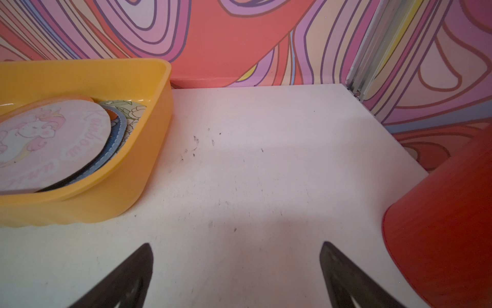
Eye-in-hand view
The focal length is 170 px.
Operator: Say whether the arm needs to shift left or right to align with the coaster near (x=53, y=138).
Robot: left
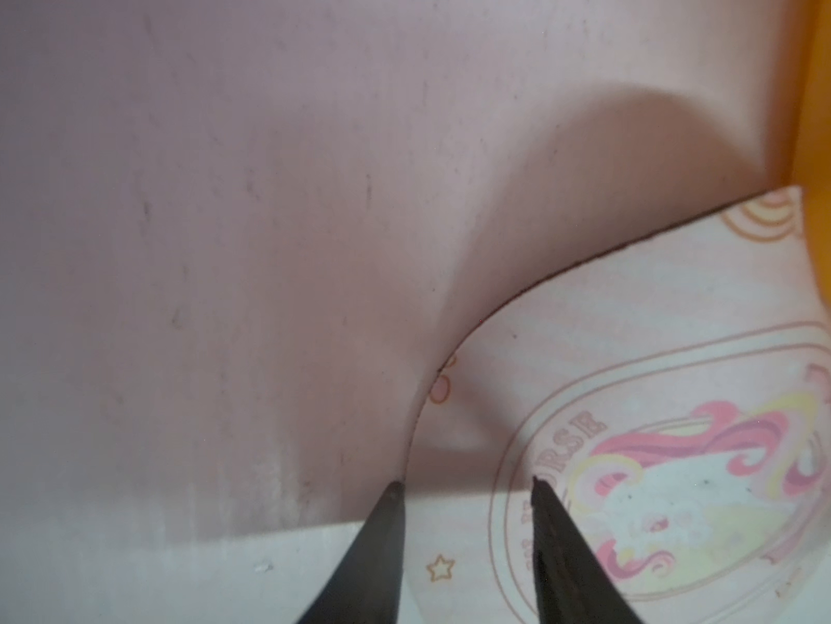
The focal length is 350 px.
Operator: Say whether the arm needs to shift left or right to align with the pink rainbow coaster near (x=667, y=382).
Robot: right
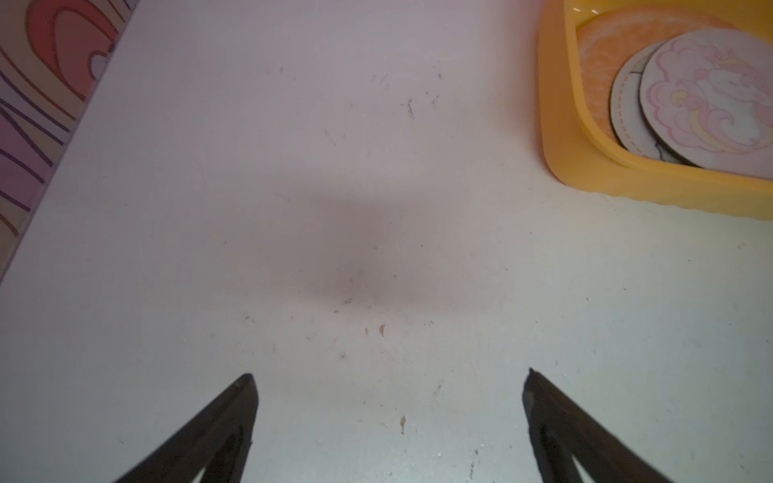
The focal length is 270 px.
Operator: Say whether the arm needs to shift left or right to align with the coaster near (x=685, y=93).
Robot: right
